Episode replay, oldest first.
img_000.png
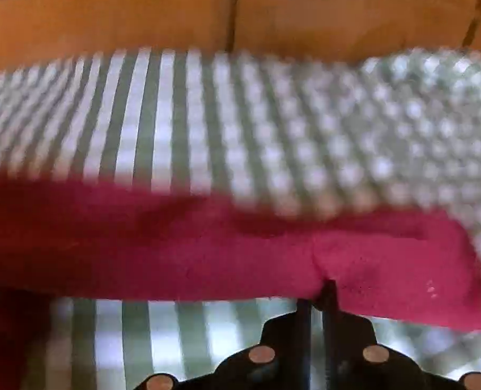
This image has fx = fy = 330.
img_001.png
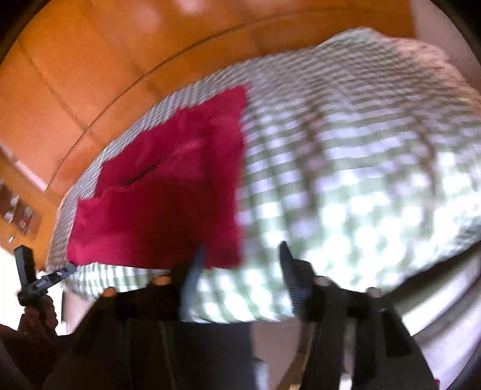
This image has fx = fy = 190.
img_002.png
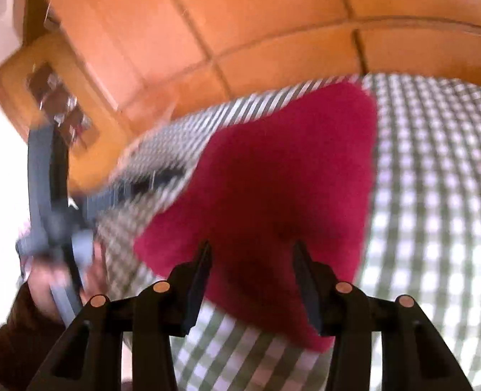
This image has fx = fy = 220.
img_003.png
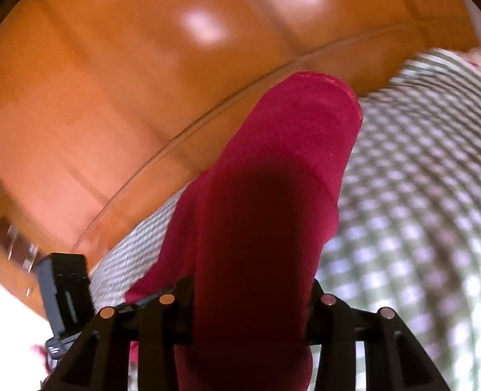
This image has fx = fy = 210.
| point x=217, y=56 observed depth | 380 millimeters |
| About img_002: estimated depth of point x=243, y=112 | 490 millimeters |
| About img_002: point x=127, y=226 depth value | 401 millimeters |
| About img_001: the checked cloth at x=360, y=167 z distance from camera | 158 millimeters |
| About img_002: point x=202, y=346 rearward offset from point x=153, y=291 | 110 millimeters |
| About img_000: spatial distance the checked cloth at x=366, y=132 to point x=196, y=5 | 281 millimeters |
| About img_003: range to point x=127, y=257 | 545 millimeters |
